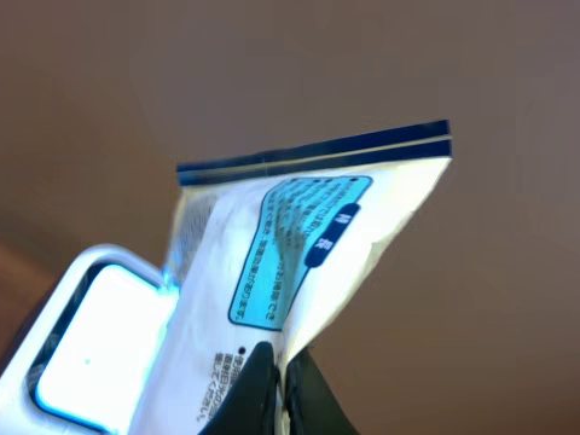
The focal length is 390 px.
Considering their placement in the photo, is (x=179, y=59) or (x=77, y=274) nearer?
(x=77, y=274)

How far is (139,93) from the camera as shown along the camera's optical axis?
0.241m

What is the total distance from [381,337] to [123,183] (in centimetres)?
27.0

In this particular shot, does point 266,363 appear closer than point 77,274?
Yes

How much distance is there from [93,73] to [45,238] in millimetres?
132

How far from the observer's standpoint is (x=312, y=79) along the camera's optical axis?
9.73 inches

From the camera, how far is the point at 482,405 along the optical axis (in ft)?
1.503

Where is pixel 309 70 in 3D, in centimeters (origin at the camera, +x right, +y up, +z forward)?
(1.2, 9.1, 24.4)

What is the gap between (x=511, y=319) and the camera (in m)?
0.384

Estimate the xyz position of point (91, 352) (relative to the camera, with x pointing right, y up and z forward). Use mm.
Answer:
(-101, -68, 195)

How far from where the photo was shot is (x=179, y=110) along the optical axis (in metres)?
0.249

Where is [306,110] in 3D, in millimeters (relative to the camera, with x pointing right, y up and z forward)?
(10, 70, 257)

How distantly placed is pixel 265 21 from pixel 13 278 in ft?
0.802

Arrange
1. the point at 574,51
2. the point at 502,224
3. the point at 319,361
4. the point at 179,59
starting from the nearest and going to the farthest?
1. the point at 179,59
2. the point at 574,51
3. the point at 502,224
4. the point at 319,361

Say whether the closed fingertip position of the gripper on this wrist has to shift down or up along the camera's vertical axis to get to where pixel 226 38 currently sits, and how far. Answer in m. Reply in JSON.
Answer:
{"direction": "up", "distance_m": 0.141}

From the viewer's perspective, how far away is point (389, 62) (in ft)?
0.806

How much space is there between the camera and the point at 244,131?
10.26 inches

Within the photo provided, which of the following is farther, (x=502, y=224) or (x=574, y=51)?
(x=502, y=224)

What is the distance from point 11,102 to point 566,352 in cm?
54.2

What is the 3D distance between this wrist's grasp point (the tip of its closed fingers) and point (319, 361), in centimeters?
31.4

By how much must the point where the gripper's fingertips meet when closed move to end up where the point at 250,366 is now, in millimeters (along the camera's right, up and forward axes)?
(-5, 5, -18)

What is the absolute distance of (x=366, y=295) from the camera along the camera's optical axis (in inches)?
13.72

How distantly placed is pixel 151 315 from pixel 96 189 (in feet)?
0.337

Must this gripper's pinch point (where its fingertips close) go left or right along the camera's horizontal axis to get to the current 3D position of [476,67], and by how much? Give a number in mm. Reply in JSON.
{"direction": "right", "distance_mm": 122}

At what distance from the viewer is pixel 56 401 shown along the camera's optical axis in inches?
6.88

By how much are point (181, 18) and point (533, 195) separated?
0.284 meters

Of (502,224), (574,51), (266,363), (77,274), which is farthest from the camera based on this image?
(502,224)
